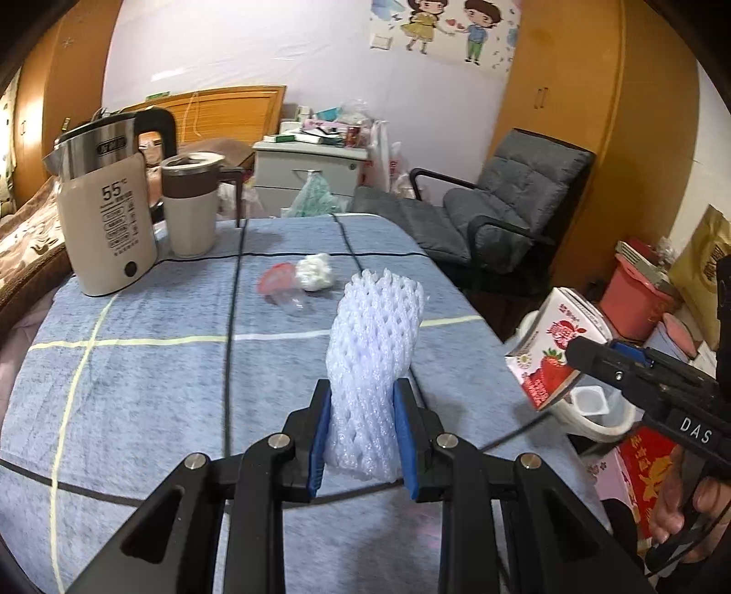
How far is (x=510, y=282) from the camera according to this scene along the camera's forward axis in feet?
2.324

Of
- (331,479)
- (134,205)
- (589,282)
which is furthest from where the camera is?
(589,282)

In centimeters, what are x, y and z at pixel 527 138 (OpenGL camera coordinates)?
(53.1, 56.1, -64.7)

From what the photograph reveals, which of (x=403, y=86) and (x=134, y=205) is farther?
(x=403, y=86)

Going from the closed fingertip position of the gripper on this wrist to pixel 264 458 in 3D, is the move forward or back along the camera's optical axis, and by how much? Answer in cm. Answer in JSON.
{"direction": "back", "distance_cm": 6.2}

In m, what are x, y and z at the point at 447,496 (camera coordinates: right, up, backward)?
(0.023, -0.049, -0.061)

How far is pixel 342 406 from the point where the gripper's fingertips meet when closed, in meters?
0.025

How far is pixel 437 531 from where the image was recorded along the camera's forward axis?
143 mm

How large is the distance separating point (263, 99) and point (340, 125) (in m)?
0.424

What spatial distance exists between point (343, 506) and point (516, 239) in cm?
72.2

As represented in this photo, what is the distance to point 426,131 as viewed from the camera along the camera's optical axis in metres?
1.133

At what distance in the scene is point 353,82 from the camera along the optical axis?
3.265 ft

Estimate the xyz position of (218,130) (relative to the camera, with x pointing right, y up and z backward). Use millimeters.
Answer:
(-698, 897, -1023)

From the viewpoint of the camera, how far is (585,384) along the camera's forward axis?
1.245ft

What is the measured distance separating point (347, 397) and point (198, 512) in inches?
2.83

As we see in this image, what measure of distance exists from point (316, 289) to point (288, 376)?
4.75 inches

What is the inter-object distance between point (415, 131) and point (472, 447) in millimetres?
1429

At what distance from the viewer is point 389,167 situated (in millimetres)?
1100

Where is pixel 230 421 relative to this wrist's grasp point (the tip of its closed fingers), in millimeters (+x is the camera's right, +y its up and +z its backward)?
(-97, -45, -52)

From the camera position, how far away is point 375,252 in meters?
0.421

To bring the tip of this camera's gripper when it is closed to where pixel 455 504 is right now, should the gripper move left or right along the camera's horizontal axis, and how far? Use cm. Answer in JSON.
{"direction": "right", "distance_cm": 2.3}

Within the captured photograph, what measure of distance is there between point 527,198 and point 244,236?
697 millimetres

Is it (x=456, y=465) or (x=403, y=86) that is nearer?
(x=456, y=465)

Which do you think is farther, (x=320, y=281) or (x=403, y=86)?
(x=403, y=86)

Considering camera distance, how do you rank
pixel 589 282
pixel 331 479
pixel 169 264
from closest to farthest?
pixel 331 479, pixel 169 264, pixel 589 282

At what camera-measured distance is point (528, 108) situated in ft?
2.445

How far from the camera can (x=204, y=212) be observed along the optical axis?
0.310 m
